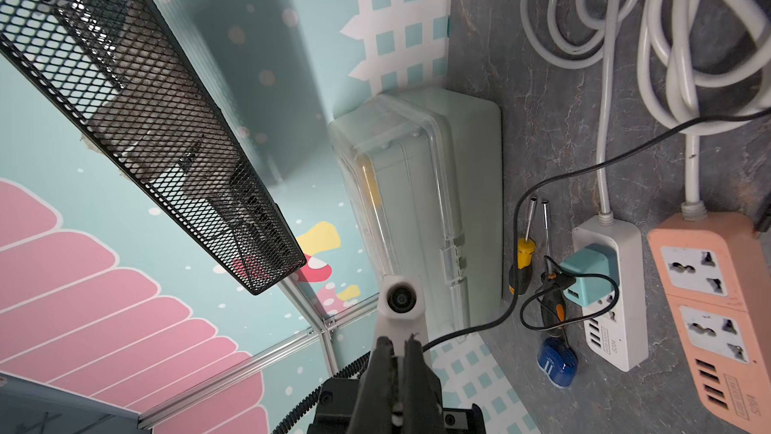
(1) Q: how far are the fingertips from the teal adapter?
Solution: 25.6 cm
